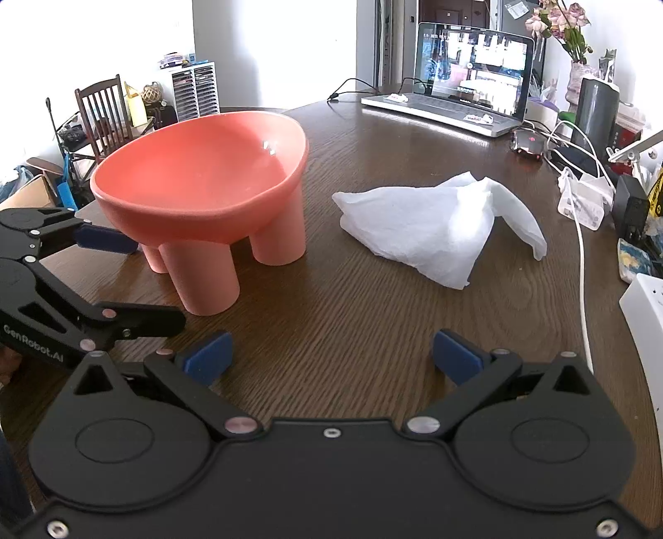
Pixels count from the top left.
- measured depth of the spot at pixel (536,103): 23 in
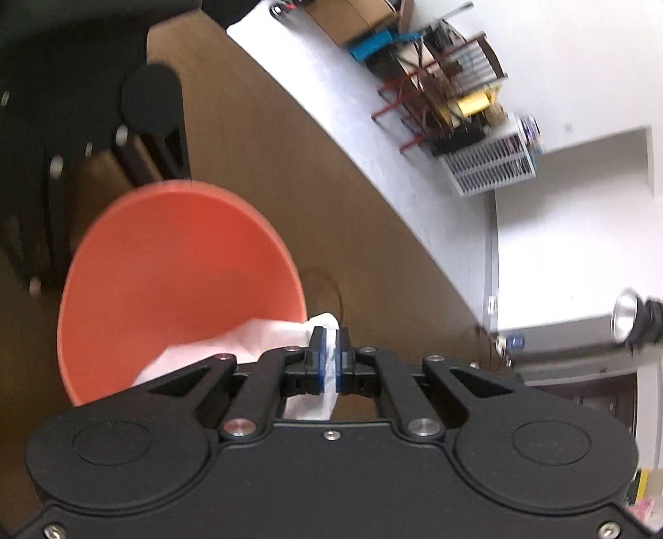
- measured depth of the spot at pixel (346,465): 2 in
